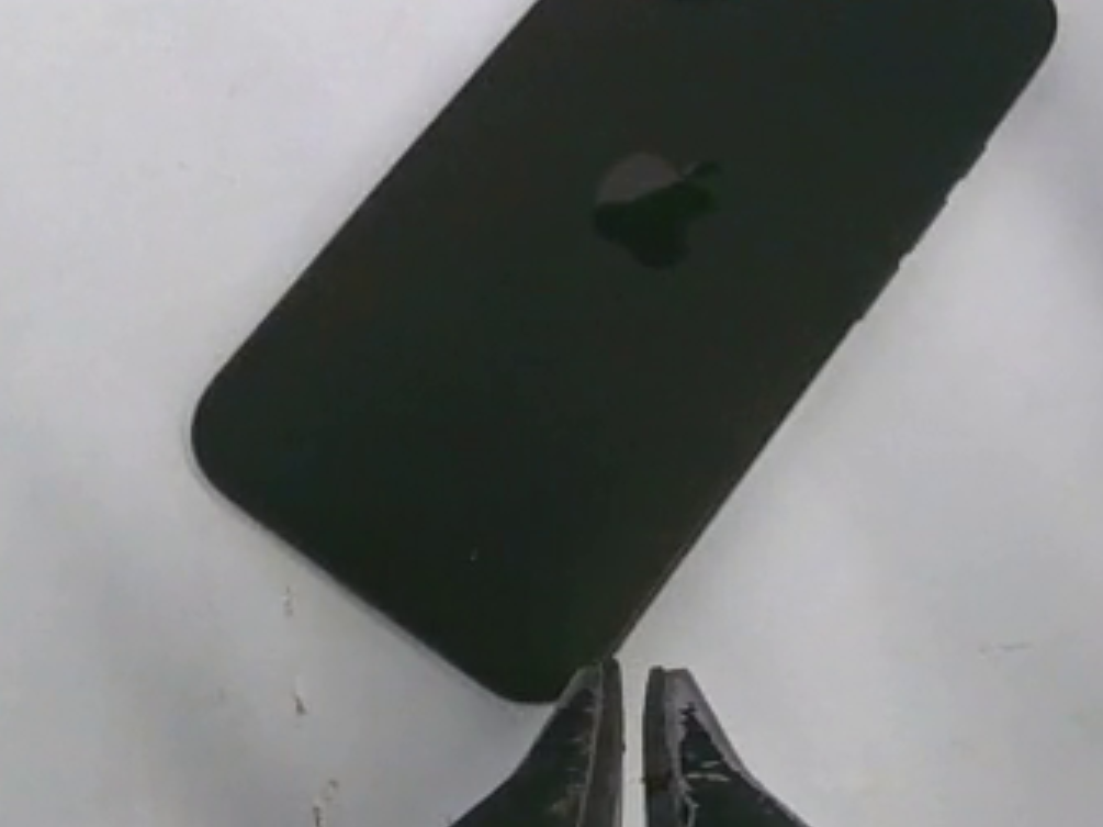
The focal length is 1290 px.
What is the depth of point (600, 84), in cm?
20.0
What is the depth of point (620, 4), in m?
0.204
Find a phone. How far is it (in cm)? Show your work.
Position in the image: (528, 367)
Endpoints: (452, 103), (814, 372)
Size in pixels = sqrt((814 - 452)^2 + (372 - 103)^2) = 451 px
Actual size: about 6.9 cm
Depth = focal length * actual size / size in pixels = 1290 * 6.9 / 451 = 19.7 cm
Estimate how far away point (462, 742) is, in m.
0.180
